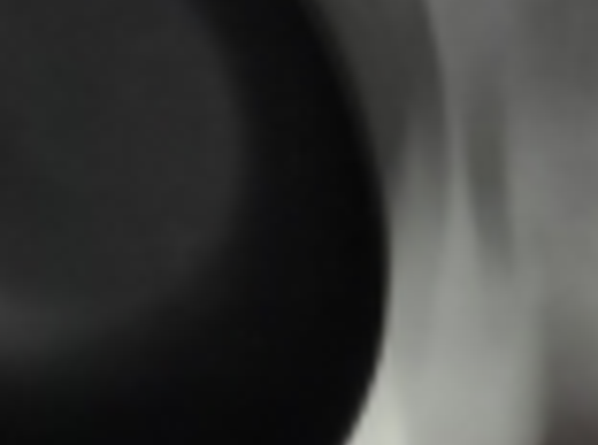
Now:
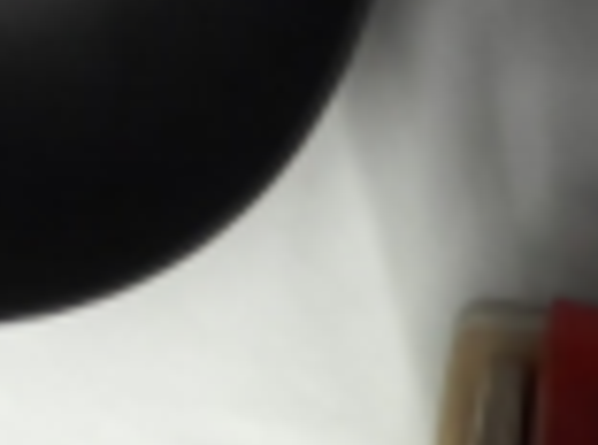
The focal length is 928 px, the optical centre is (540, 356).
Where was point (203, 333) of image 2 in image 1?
out of view
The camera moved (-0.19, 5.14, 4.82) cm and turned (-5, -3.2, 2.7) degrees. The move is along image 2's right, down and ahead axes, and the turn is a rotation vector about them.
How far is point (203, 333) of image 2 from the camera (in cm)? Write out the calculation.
Same point in image 1: out of view, so can't triangulate
Depth: about 22.9 cm
